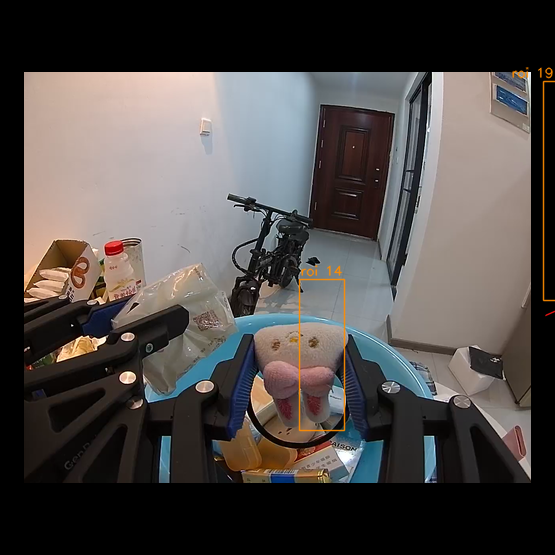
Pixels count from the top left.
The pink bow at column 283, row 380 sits 9 cm from the camera.
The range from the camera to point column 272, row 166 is 209 cm.
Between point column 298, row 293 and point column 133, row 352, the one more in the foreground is point column 133, row 352.
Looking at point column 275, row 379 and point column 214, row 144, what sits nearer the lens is point column 275, row 379.
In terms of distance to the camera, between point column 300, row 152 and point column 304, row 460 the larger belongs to point column 300, row 152.
